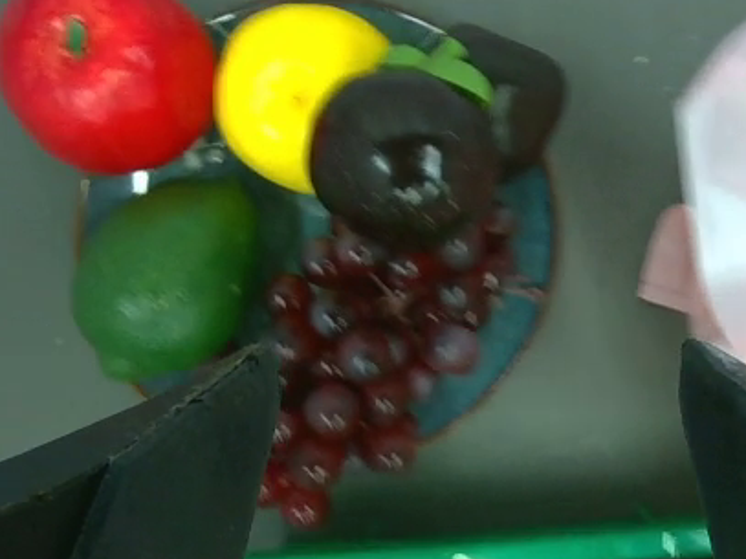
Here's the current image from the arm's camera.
**Someone wants to drag the green avocado @ <169, 277> to the yellow citrus @ <294, 85>. Do they drag it right or left in the picture?**
Right

**To reach the dark brown fruit @ <407, 154>, which way would the small teal dish @ <532, 248> need to slide across the image, right or left?**
Left

**Horizontally in the photo, is the path from the red round fruit @ <105, 65> to the small teal dish @ <532, 248> to the right or to the left?**
Right

**Will moving the gripper forward by 20cm undershoot the dark brown fruit @ <407, 154> at the fingertips?**
No

**in the photo, does the green avocado @ <169, 277> have to go down or up to get to the dark brown fruit @ <407, 154>?**
Up

